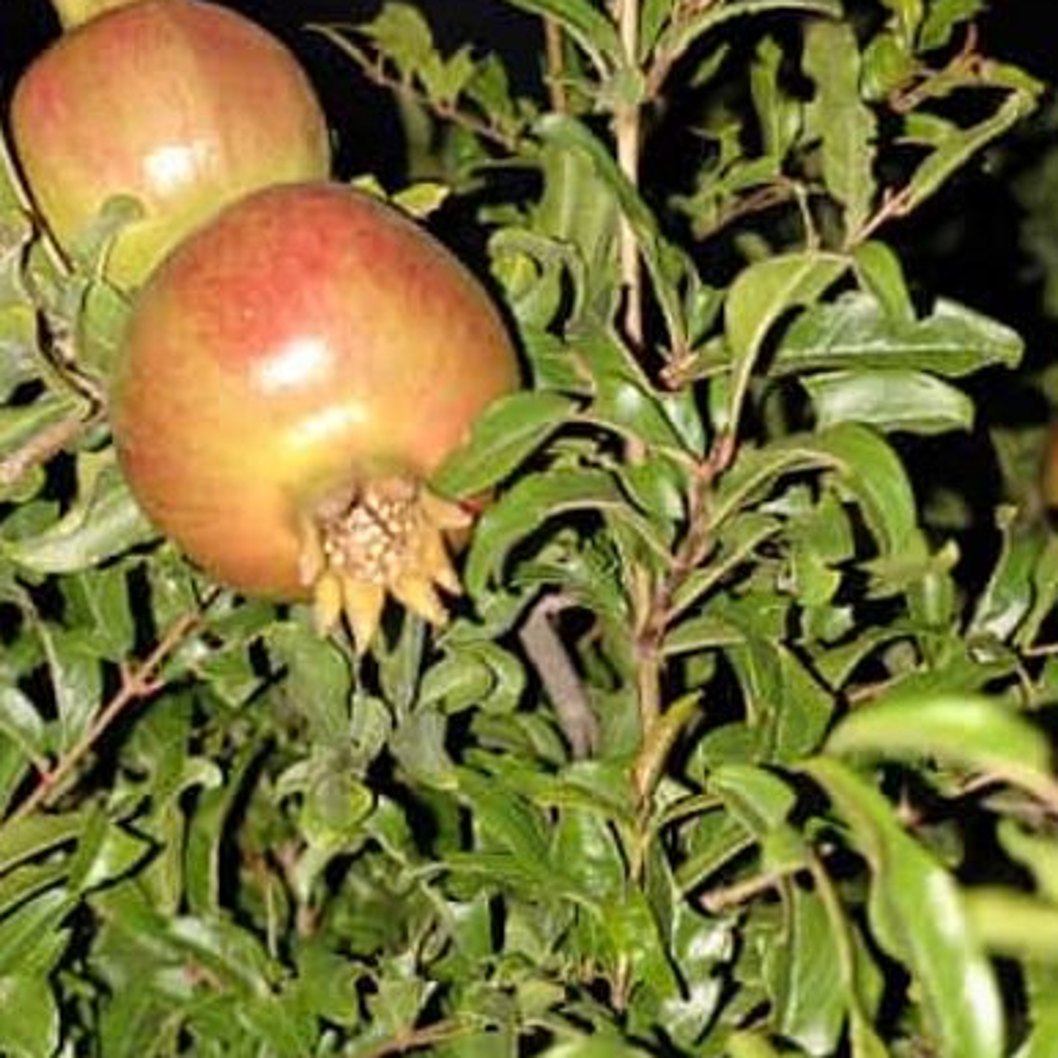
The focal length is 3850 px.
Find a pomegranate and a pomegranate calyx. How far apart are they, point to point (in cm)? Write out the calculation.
Pomegranate: pixel (308, 401), depth: about 61.5 cm
Pomegranate calyx: pixel (382, 552), depth: about 63.6 cm
Offset across the image: about 2.8 cm
Depth offset = 63.6 - 61.5 = 2.1 cm
Total distance = sqrt(offset across the image^2 + depth offset^2) = sqrt(2.8^2 + 2.1^2) = 3.5 cm
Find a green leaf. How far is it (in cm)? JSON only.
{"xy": [925, 936], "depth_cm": 49.1}
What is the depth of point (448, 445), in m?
0.63
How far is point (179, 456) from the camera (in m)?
0.62
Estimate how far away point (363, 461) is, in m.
0.63
